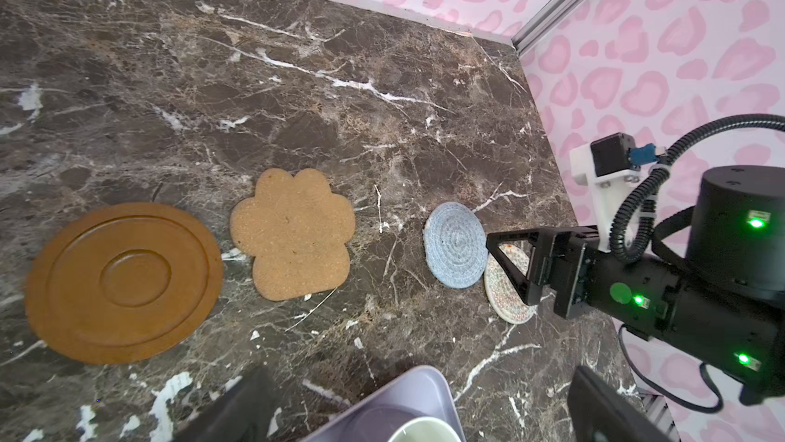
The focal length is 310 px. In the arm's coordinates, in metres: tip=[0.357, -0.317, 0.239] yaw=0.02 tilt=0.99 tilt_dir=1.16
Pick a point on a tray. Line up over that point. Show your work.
Tray: at (418, 392)
Where the gripper would land: (273, 360)
Gap right in the picture ≈ 0.147 m
Gap up in the picture ≈ -0.032 m
Picture right, in the arm's axes = (cos(yaw), sin(yaw)) = (cos(0.02), sin(0.02)) = (1.000, 0.020)
Picture up, in the arm's axes = (-sin(yaw), cos(yaw)) = (-0.020, 1.000)
Move = gap right × picture right + gap up × picture up = 0.147 × (1.000, 0.020) + (-0.032) × (-0.020, 1.000) = (0.148, -0.029) m
Target = tip + move = (0.357, -0.317) + (0.148, -0.029) = (0.505, -0.346) m
Length of the move = √(0.148² + (-0.029)²) = 0.151 m
Lined up already (within 0.02 m)? 0.151 ≥ 0.02, so no
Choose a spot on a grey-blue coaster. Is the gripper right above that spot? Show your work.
Grey-blue coaster: at (452, 230)
Where the gripper would land: (273, 360)
Gap right in the picture ≈ 0.195 m
Gap up in the picture ≈ 0.141 m
Picture right, in the arm's axes = (cos(yaw), sin(yaw)) = (cos(0.02), sin(0.02)) = (1.000, 0.020)
Picture up, in the arm's axes = (-sin(yaw), cos(yaw)) = (-0.020, 1.000)
Move = gap right × picture right + gap up × picture up = 0.195 × (1.000, 0.020) + 0.141 × (-0.020, 1.000) = (0.192, 0.145) m
Target = tip + move = (0.357, -0.317) + (0.192, 0.145) = (0.549, -0.172) m
Length of the move = √(0.192² + 0.145²) = 0.241 m
Lined up (within 0.02 m)? 0.241 ≥ 0.02, so no
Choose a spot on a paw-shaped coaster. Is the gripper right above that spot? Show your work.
Paw-shaped coaster: at (292, 226)
Where the gripper would land: (273, 360)
Gap right in the picture ≈ -0.003 m
Gap up in the picture ≈ 0.112 m
Picture right, in the arm's axes = (cos(yaw), sin(yaw)) = (cos(0.02), sin(0.02)) = (1.000, 0.020)
Picture up, in the arm's axes = (-sin(yaw), cos(yaw)) = (-0.020, 1.000)
Move = gap right × picture right + gap up × picture up = -0.003 × (1.000, 0.020) + 0.112 × (-0.020, 1.000) = (-0.005, 0.112) m
Target = tip + move = (0.357, -0.317) + (-0.005, 0.112) = (0.352, -0.205) m
Length of the move = √((-0.005)² + 0.112²) = 0.112 m
Lined up (within 0.02 m)? 0.112 ≥ 0.02, so no
